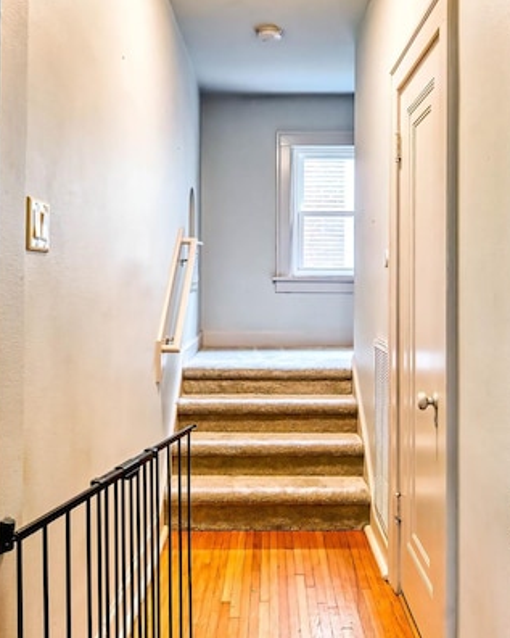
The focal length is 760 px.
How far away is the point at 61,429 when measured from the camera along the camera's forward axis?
1.99m

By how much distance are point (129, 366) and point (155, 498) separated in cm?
66

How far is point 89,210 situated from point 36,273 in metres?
0.58

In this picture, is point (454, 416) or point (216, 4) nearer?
point (454, 416)

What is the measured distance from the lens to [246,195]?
6611mm

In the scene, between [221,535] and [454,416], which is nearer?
[454,416]

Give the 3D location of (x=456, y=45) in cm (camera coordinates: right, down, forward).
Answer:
(58, -78, 227)

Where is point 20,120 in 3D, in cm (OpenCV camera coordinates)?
(-44, -37, 145)

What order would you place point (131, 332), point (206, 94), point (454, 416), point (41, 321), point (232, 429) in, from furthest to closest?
point (206, 94)
point (232, 429)
point (131, 332)
point (454, 416)
point (41, 321)

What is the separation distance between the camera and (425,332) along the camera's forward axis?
103 inches

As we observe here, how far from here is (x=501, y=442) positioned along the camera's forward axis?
5.60ft

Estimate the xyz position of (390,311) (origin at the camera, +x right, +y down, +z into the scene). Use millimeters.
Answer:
(595, -24, 3351)

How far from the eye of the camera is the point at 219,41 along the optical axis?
5.04 m

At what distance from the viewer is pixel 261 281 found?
21.7 feet

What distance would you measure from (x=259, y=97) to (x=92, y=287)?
4.59 meters

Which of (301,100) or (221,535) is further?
(301,100)

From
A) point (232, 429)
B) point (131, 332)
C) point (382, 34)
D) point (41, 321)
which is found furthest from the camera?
point (232, 429)

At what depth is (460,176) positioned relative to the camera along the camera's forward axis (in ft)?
7.20

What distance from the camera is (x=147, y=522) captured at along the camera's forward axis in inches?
116

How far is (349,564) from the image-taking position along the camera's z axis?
11.6 feet

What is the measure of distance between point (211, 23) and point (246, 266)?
234cm

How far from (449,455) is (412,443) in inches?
26.7

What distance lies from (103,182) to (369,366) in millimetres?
2127
